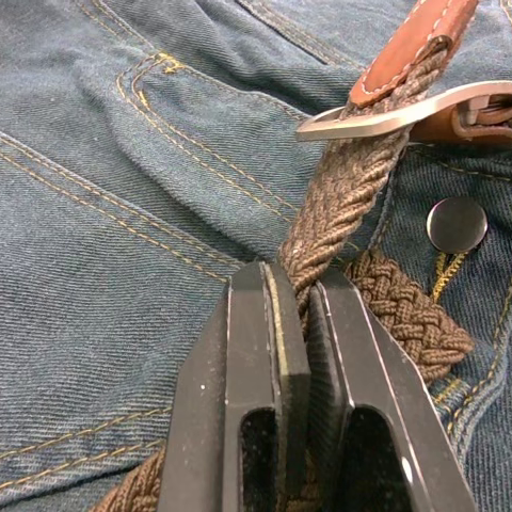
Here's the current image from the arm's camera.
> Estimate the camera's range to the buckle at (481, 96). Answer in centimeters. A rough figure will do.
The depth is 9 cm.
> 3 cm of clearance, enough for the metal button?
Yes
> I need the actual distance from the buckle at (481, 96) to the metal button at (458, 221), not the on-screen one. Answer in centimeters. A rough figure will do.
Estimated: 3 cm.
